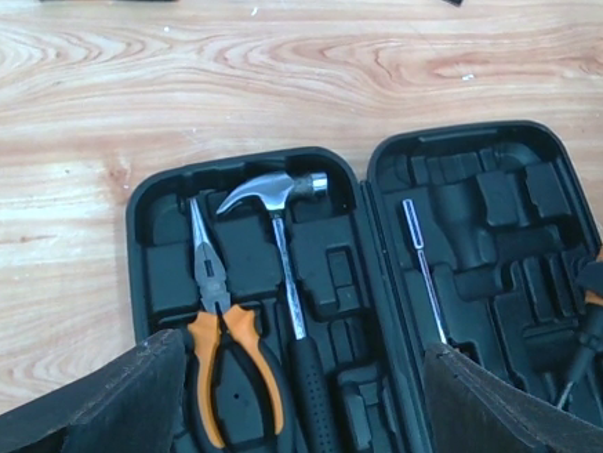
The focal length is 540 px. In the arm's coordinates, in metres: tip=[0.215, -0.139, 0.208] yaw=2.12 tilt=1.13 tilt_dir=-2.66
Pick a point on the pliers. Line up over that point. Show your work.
Pliers: pixel (209, 271)
Going straight down, the gripper lands at: (258, 388)
Gap right in the picture ≈ -0.033 m
Gap up in the picture ≈ 0.067 m
Picture right, in the arm's axes = (cos(yaw), sin(yaw)) = (cos(2.12), sin(2.12)) = (-0.522, 0.853)
Picture up, in the arm's axes = (-sin(yaw), cos(yaw)) = (-0.853, -0.522)
Move = gap right × picture right + gap up × picture up = -0.033 × (-0.522, 0.853) + 0.067 × (-0.853, -0.522) = (-0.040, -0.063) m
Goal = tip + move = (0.215, -0.139) + (-0.040, -0.063) = (0.175, -0.202) m
Length of the move = √((-0.040)² + (-0.063)²) = 0.075 m
Lined up already (within 0.02 m)? 0.075 ≥ 0.02, so no
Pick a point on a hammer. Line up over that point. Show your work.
Hammer: pixel (273, 188)
Going straight down, the gripper lands at: (258, 388)
Gap right in the picture ≈ 0.003 m
Gap up in the picture ≈ 0.122 m
Picture right, in the arm's axes = (cos(yaw), sin(yaw)) = (cos(2.12), sin(2.12)) = (-0.522, 0.853)
Picture up, in the arm's axes = (-sin(yaw), cos(yaw)) = (-0.853, -0.522)
Move = gap right × picture right + gap up × picture up = 0.003 × (-0.522, 0.853) + 0.122 × (-0.853, -0.522) = (-0.106, -0.061) m
Goal = tip + move = (0.215, -0.139) + (-0.106, -0.061) = (0.109, -0.200) m
Length of the move = √((-0.106)² + (-0.061)²) = 0.122 m
Lined up already (within 0.02 m)? 0.122 ≥ 0.02, so no
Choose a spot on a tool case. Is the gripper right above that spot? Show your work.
Tool case: pixel (507, 223)
Going straight down, the gripper lands at: (258, 388)
Gap right in the picture ≈ 0.159 m
Gap up in the picture ≈ 0.114 m
Picture right, in the arm's axes = (cos(yaw), sin(yaw)) = (cos(2.12), sin(2.12)) = (-0.522, 0.853)
Picture up, in the arm's axes = (-sin(yaw), cos(yaw)) = (-0.853, -0.522)
Move = gap right × picture right + gap up × picture up = 0.159 × (-0.522, 0.853) + 0.114 × (-0.853, -0.522) = (-0.180, 0.076) m
Goal = tip + move = (0.215, -0.139) + (-0.180, 0.076) = (0.035, -0.063) m
Length of the move = √((-0.180)² + 0.076²) = 0.195 m
Lined up (within 0.02 m)? 0.195 ≥ 0.02, so no
